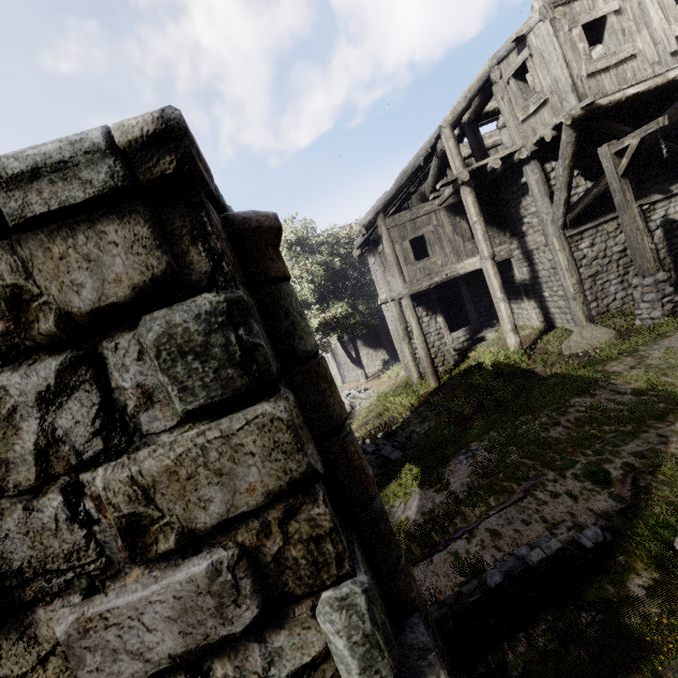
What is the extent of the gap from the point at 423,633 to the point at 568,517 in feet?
11.0

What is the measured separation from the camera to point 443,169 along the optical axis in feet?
40.4

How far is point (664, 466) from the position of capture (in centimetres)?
468

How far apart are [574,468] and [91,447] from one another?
21.2 feet

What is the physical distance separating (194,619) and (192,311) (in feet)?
5.57

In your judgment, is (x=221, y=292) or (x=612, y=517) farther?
(x=612, y=517)

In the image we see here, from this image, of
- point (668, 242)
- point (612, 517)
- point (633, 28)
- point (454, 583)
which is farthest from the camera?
point (668, 242)

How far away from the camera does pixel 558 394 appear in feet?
24.5

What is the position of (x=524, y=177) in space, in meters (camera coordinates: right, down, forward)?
(6.25, -5.46, 11.56)

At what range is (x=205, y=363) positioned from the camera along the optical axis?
184cm

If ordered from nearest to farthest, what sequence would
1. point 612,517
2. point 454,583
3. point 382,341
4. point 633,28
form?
point 612,517 → point 454,583 → point 633,28 → point 382,341

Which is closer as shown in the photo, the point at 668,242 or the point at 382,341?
the point at 668,242

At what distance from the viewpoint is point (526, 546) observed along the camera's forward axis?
4031 millimetres

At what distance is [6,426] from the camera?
180cm

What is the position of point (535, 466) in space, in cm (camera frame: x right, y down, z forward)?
(336, 218, 590)

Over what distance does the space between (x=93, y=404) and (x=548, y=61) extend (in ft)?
40.9

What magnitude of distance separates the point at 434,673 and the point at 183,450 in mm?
2217

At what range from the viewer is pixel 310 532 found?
202 cm

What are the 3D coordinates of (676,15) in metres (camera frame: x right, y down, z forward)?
(8.60, -8.25, 8.73)

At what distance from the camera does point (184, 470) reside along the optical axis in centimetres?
187

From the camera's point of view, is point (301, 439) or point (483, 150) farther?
point (483, 150)

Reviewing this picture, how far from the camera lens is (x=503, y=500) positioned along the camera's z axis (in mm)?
5707

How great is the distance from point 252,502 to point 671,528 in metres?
4.95
